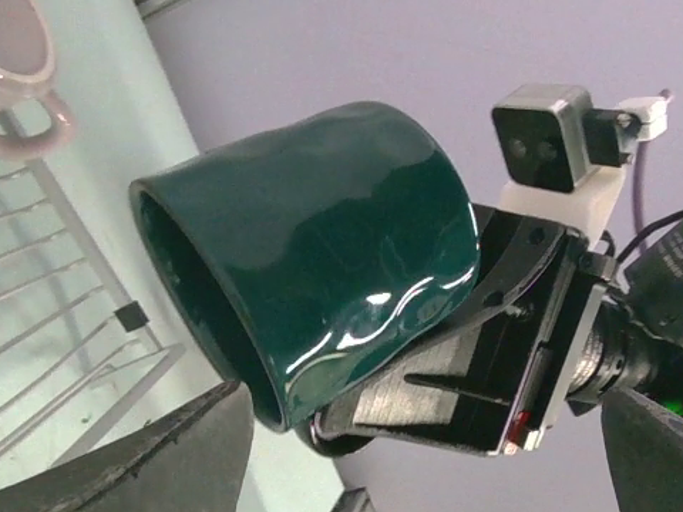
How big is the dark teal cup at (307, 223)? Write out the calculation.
Actual span: about 7.9 cm
Opposite edges: (262, 132), (379, 366)
Apparent span = sqrt((379 - 262)^2 + (366 - 132)^2) = 262 px
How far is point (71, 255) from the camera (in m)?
0.51
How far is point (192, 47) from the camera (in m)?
0.80
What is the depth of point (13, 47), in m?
0.34
